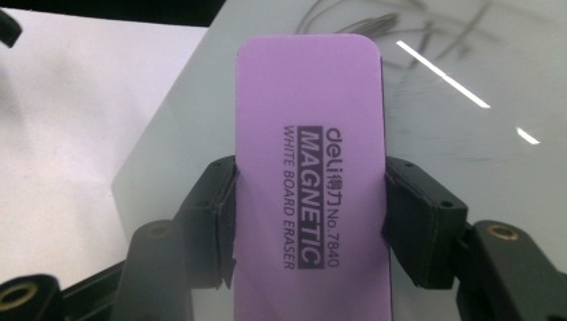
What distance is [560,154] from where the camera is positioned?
3.40 inches

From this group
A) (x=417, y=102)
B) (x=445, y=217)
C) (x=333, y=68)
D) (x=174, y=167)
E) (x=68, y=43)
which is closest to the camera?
(x=445, y=217)

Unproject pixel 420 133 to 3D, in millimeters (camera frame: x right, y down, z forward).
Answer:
(53, -10, 111)

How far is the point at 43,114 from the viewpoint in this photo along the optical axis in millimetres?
277

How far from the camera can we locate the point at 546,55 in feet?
0.296

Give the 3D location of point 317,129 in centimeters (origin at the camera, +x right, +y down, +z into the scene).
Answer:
(1.0, -0.9, 8.5)

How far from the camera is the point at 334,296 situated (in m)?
0.081

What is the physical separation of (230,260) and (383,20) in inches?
4.42

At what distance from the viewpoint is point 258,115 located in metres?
0.088

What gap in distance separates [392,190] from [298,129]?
32 millimetres

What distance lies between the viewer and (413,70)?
4.48 inches

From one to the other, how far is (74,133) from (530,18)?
1.099 ft

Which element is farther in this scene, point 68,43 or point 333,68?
point 68,43

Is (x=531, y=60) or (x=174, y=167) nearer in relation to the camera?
(x=531, y=60)

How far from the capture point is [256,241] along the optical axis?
0.278ft

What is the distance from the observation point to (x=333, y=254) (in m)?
0.082

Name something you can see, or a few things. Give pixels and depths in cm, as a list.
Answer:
- eraser [310, 166]: 8.5 cm
- scribbles [393, 22]: 12.0 cm
